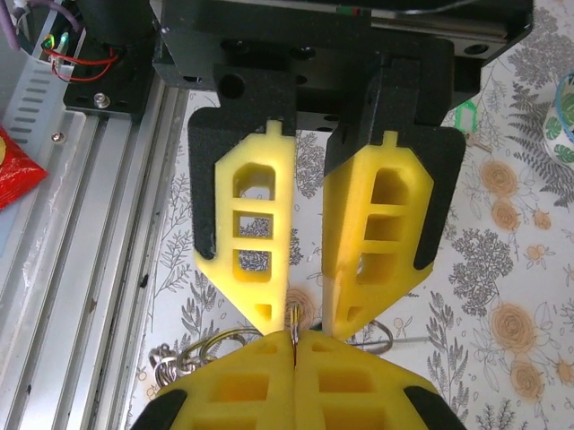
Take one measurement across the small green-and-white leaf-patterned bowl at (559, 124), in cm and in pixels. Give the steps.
Actual size ≈ 7.5 cm
Opposite edges: (558, 85), (558, 162)
Size in the image = 162 - 85 = 77 px
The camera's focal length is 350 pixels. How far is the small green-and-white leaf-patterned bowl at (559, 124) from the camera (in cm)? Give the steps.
Depth = focal length · actual size / size in the image = 350 · 7.5 / 77 = 34.1 cm
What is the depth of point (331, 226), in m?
0.112
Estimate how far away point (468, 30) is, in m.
0.091
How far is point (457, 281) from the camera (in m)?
0.311
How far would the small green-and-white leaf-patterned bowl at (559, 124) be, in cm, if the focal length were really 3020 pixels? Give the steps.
Depth = focal length · actual size / size in the image = 3020 · 7.5 / 77 = 294.2 cm
